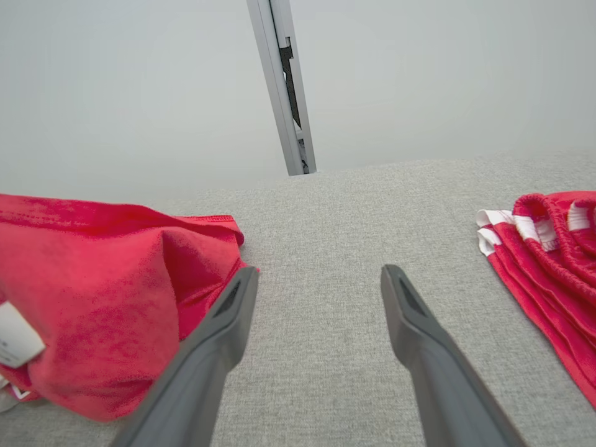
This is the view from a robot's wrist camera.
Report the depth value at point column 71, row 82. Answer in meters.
Depth: 0.631 m.
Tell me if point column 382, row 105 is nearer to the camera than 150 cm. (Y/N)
Y
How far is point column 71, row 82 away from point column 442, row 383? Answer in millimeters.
It's about 802 mm.
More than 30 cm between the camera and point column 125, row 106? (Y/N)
Y
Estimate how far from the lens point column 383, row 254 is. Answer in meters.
About 0.226 m.
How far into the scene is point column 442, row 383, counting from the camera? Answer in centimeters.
Maybe 6.0 cm.
